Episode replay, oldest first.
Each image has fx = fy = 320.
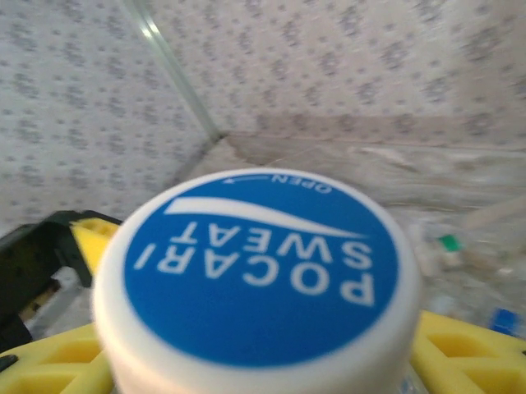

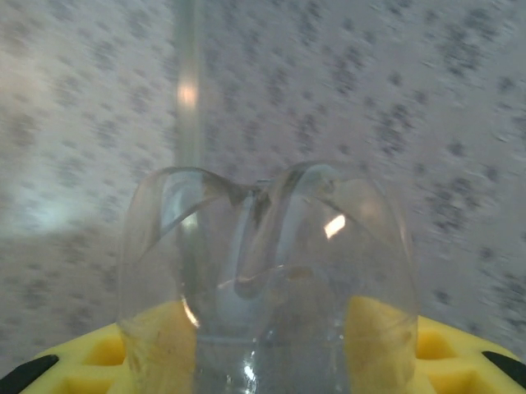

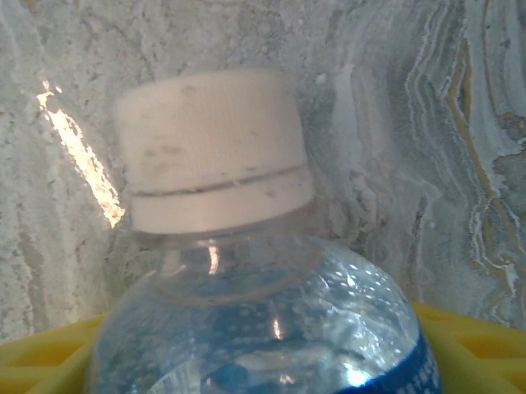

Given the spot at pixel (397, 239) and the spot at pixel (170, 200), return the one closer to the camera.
spot at pixel (170, 200)
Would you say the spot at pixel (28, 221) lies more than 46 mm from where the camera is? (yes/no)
yes
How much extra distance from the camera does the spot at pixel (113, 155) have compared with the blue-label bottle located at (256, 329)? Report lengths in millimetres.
27
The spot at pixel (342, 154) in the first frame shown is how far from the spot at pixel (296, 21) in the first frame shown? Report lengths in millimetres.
258
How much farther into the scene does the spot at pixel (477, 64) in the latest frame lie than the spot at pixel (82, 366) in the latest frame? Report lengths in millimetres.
23
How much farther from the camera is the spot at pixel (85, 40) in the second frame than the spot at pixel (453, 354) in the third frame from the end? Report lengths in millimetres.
442
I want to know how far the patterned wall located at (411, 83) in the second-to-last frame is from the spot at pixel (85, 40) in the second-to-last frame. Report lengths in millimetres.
493
